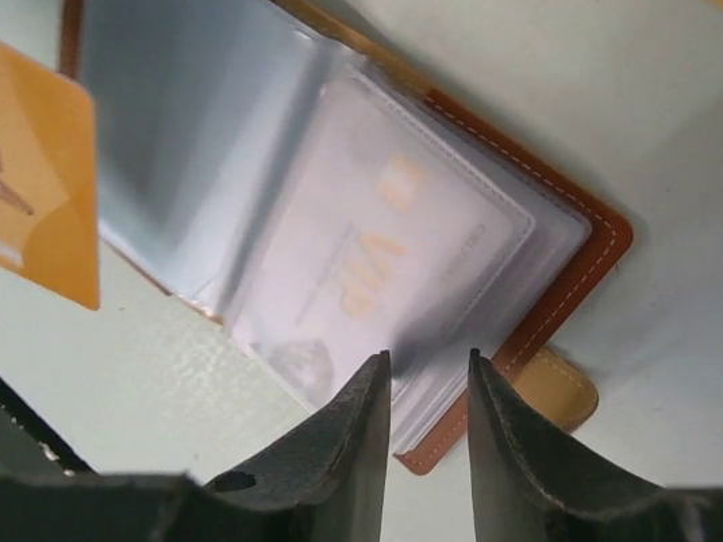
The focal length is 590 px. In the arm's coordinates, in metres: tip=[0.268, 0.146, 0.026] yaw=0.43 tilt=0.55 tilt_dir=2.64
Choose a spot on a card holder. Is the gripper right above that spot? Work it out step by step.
Card holder: pixel (215, 265)
Spot straight below the gripper: (432, 358)
Offset right in the image ≈ -0.069 m
Offset up in the image ≈ 0.014 m
Image right, in the arm's axes = (cos(yaw), sin(yaw)) = (cos(0.43), sin(0.43)) = (0.909, 0.417)
Image up, in the arm's axes = (-sin(yaw), cos(yaw)) = (-0.417, 0.909)
Move = offset right * image right + offset up * image up = -0.069 * (0.909, 0.417) + 0.014 * (-0.417, 0.909) = (-0.069, -0.016) m
Target = tip + move = (0.268, 0.146) + (-0.069, -0.016) = (0.199, 0.130) m
Distance to move = sqrt((-0.069)^2 + (-0.016)^2) = 0.071 m
Lined up (within 0.02 m)? 0.071 >= 0.02, so no
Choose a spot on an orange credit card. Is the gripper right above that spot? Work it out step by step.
Orange credit card: pixel (0, 198)
Spot straight below the gripper: (432, 358)
Offset right in the image ≈ -0.099 m
Offset up in the image ≈ 0.042 m
Image right, in the arm's axes = (cos(yaw), sin(yaw)) = (cos(0.43), sin(0.43)) = (0.909, 0.417)
Image up, in the arm's axes = (-sin(yaw), cos(yaw)) = (-0.417, 0.909)
Move = offset right * image right + offset up * image up = -0.099 * (0.909, 0.417) + 0.042 * (-0.417, 0.909) = (-0.108, -0.003) m
Target = tip + move = (0.268, 0.146) + (-0.108, -0.003) = (0.160, 0.143) m
Distance to move = sqrt((-0.108)^2 + (-0.003)^2) = 0.108 m
Lined up (within 0.02 m)? 0.108 >= 0.02, so no
